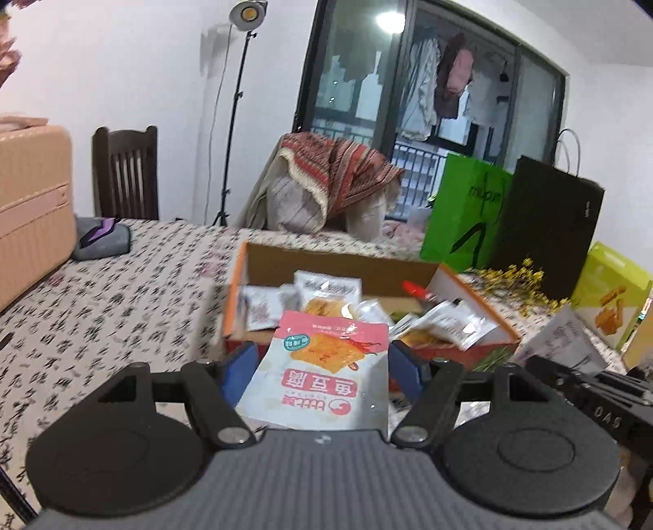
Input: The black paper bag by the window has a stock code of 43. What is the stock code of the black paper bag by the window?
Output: The black paper bag's stock code is 43.
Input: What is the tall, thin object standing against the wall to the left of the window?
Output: It's a lamp or light on a black stand.
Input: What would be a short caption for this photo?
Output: Gripper at a cluttered table
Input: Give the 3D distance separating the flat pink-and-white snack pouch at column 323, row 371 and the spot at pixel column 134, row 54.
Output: About 1.09 m
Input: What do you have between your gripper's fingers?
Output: A flat pink-and-white pouch with a picture of orange-coloured food on it is between my fingers.
